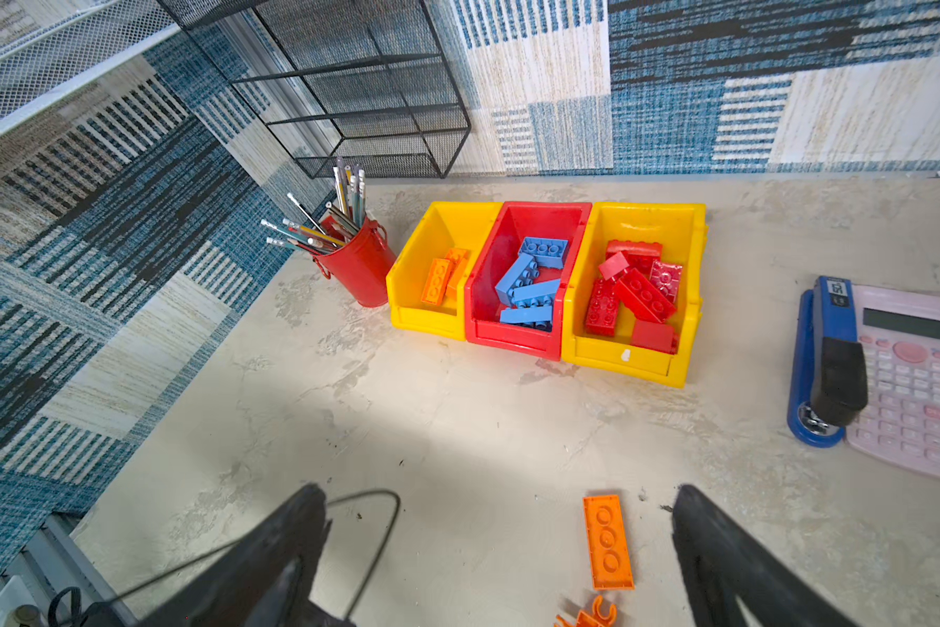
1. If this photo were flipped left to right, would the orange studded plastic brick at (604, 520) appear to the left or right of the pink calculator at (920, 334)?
Right
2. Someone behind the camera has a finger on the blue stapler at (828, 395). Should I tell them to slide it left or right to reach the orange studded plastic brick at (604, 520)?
Left
